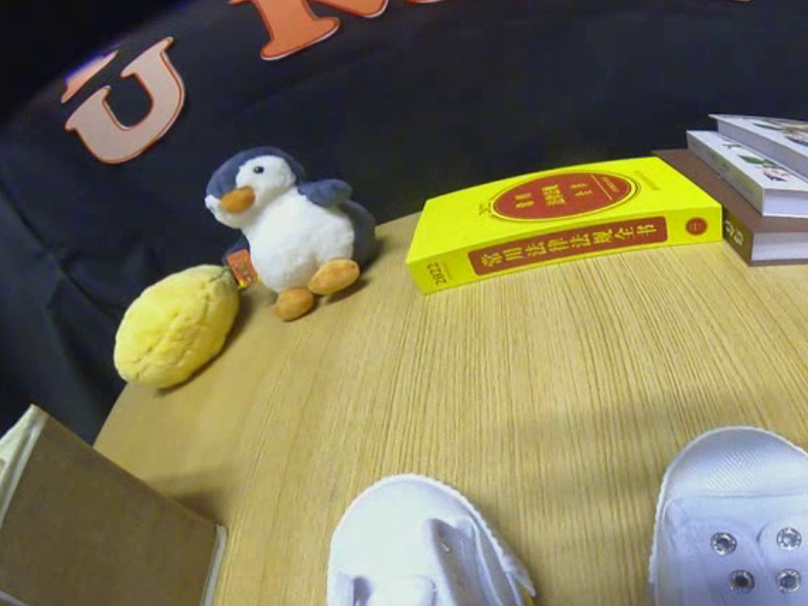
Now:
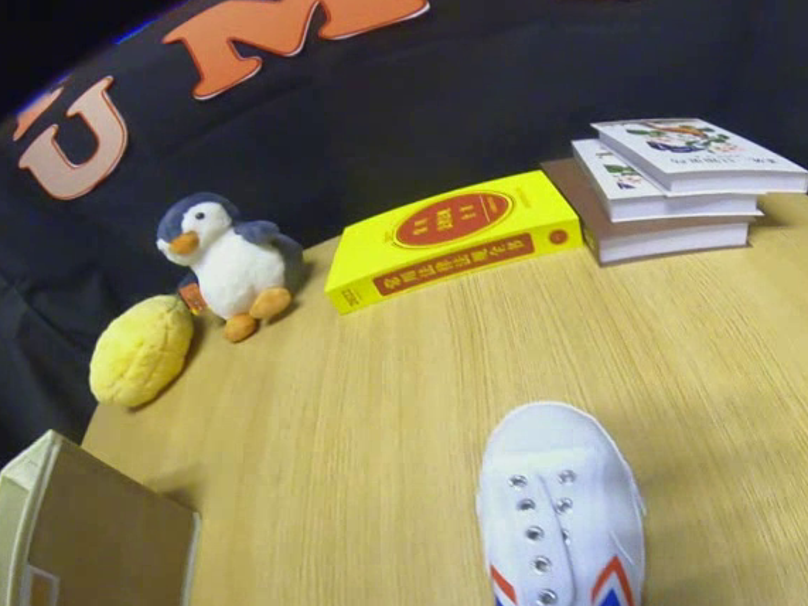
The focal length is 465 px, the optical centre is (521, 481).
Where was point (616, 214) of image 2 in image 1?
[767, 207]
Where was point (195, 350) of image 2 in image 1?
[240, 327]
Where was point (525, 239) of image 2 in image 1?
[658, 224]
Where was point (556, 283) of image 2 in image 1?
[701, 279]
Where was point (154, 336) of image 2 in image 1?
[192, 307]
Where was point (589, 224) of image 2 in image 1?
[734, 214]
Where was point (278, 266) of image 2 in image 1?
[346, 234]
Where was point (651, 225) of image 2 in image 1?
[805, 225]
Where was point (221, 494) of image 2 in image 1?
[256, 506]
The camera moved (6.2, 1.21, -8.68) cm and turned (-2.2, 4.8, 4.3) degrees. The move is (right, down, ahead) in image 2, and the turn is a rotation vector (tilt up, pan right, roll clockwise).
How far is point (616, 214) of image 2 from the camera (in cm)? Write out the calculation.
Same point in image 1: (767, 207)
Lens distortion: too large to triangulate
Depth ≈ 34.5 cm
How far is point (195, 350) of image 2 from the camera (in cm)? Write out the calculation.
Same point in image 1: (240, 327)
Lens distortion: too large to triangulate
Depth ≈ 49.5 cm
